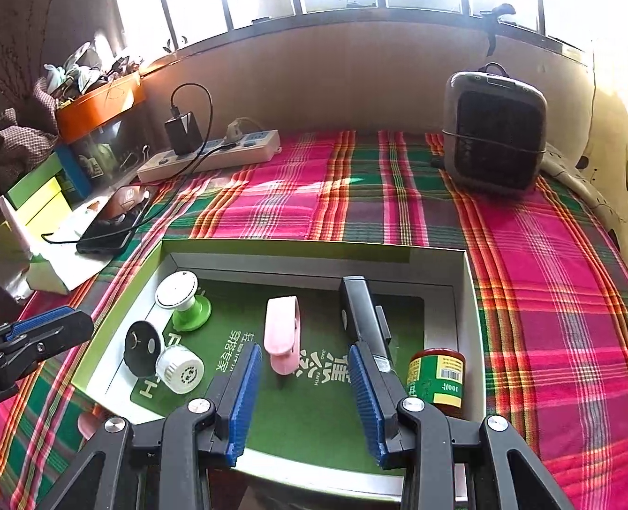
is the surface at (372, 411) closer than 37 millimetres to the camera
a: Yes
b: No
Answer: b
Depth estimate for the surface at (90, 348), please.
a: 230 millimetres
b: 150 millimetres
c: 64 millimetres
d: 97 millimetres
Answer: b
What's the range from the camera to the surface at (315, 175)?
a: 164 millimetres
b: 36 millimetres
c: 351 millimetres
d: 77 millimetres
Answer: c
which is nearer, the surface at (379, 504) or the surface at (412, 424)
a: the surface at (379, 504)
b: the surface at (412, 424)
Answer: b
